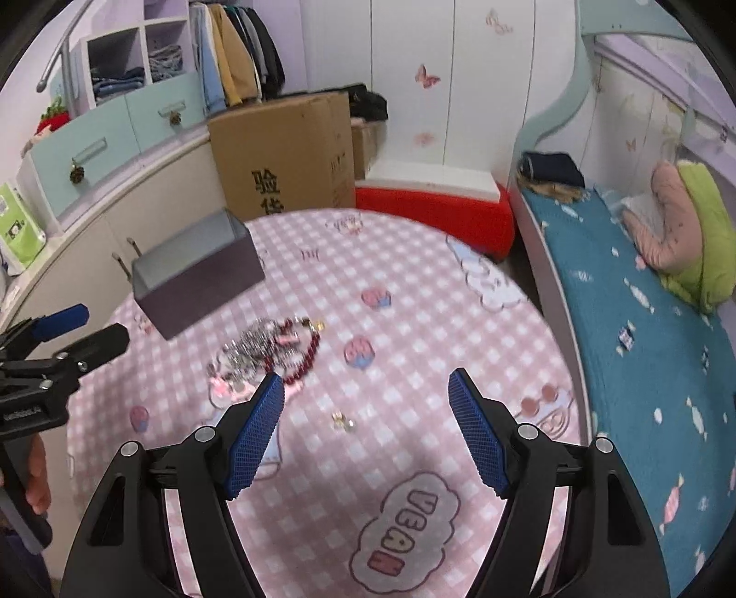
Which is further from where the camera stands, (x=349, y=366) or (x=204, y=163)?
(x=204, y=163)

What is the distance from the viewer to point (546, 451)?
0.06 metres

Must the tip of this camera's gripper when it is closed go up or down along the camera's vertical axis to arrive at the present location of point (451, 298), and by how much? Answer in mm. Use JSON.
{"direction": "up", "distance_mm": 45}

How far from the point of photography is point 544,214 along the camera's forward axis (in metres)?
0.96

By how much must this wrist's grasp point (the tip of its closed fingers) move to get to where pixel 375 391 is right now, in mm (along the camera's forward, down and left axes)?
(95, 32, -9)

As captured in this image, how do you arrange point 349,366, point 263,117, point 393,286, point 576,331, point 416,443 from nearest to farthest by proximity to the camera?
1. point 416,443
2. point 349,366
3. point 393,286
4. point 576,331
5. point 263,117

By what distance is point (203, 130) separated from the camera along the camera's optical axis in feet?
2.85

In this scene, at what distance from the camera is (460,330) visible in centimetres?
25.9

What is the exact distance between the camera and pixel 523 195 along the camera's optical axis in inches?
43.76

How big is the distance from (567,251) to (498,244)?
494mm

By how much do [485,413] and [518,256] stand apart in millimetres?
1592

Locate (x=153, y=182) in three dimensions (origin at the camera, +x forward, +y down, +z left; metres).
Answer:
(0.646, -0.389, 0.656)

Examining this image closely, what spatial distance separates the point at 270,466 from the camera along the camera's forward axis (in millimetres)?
182

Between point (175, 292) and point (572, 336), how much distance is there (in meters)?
0.84

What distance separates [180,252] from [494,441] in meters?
0.38

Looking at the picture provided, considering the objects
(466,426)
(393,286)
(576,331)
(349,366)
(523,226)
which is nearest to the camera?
(466,426)

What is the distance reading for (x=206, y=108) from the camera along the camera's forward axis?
80.9cm

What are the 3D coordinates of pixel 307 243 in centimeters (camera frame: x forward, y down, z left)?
(36.6, -8.4, 7.4)

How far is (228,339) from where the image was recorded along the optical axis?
0.869ft

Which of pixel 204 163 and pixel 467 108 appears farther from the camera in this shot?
pixel 467 108

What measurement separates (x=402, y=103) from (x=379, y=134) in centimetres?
22.1

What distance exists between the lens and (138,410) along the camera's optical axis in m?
0.21

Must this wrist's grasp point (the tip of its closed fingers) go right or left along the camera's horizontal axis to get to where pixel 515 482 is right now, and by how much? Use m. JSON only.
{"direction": "right", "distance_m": 0.039}

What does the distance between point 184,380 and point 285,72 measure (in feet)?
5.08

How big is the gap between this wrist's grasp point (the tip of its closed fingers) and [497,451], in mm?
72

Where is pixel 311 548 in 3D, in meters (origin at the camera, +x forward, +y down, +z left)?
(0.139, 0.165, 0.035)

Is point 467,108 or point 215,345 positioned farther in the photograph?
point 467,108
